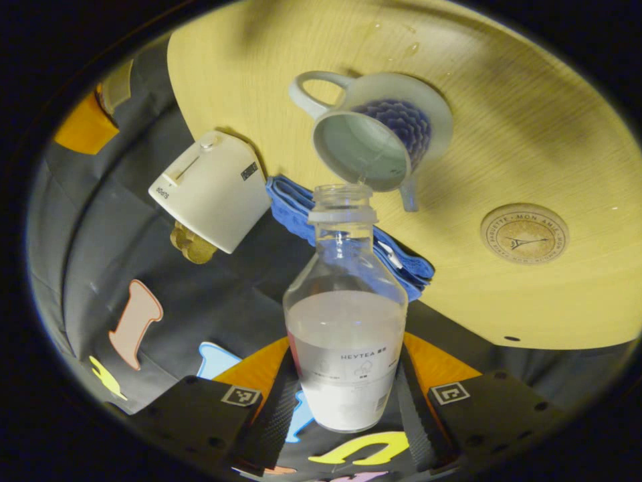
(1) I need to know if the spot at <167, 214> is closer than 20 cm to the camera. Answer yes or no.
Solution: no
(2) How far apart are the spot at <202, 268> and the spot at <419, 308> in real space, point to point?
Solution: My estimate is 53.2 cm.
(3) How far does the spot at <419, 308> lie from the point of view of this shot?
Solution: It's about 48.1 cm away.
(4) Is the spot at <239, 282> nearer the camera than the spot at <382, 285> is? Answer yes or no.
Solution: no
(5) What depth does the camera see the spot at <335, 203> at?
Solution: 8.7 cm from the camera.
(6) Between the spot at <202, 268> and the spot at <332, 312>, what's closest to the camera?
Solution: The spot at <332, 312> is nearer the lens.
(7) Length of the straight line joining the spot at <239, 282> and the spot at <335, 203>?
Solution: Best guess: 40.2 cm.
